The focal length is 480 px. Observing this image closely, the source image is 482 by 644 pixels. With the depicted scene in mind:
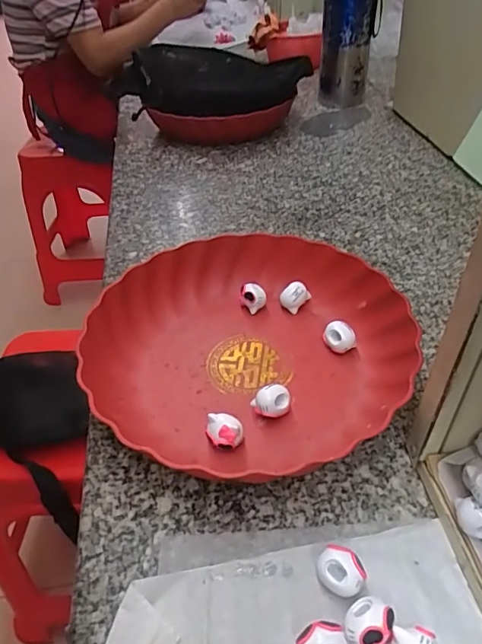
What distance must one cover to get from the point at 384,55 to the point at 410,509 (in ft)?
3.59

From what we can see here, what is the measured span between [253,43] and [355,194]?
2.149ft

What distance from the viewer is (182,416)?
1.162 ft

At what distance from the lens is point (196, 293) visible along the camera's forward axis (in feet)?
1.48

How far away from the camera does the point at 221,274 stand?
45.6cm

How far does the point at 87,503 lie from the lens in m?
0.31

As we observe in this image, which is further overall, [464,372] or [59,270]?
[59,270]

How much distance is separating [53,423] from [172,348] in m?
0.31

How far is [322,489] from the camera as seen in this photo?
1.011 feet

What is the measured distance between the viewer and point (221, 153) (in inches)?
28.74

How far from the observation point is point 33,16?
1119 millimetres

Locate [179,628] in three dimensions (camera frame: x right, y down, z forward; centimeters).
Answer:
(-3.2, 15.9, 24.8)

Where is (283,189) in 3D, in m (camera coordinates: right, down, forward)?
(0.055, -0.171, 0.621)

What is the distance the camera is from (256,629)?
0.816 ft

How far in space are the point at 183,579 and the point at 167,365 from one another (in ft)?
0.55

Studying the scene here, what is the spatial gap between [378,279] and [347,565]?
0.741 feet

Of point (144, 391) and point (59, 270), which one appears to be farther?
point (59, 270)

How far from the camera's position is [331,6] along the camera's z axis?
754 mm

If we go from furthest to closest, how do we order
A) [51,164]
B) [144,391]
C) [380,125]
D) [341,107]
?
[51,164] > [341,107] > [380,125] > [144,391]

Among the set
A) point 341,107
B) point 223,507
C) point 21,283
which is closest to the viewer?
point 223,507

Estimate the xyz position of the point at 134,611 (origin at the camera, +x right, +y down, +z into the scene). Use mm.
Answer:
(-56, 152, 251)

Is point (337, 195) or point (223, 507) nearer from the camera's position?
point (223, 507)

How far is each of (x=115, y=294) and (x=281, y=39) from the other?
85.6cm
